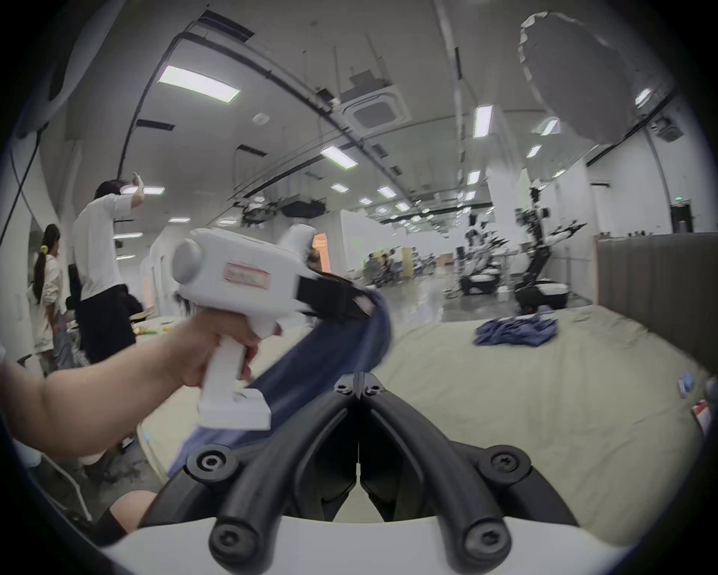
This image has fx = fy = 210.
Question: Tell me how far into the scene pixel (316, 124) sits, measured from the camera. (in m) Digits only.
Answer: 4.93

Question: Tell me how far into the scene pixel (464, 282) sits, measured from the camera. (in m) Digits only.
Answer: 3.83

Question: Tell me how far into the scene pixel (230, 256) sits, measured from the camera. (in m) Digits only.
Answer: 0.16

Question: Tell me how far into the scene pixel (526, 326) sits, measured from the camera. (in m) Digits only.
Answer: 0.64

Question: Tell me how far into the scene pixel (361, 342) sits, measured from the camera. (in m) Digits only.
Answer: 0.27

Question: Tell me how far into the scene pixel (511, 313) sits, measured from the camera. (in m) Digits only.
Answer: 2.31

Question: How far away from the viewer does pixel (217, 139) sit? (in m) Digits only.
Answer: 4.30

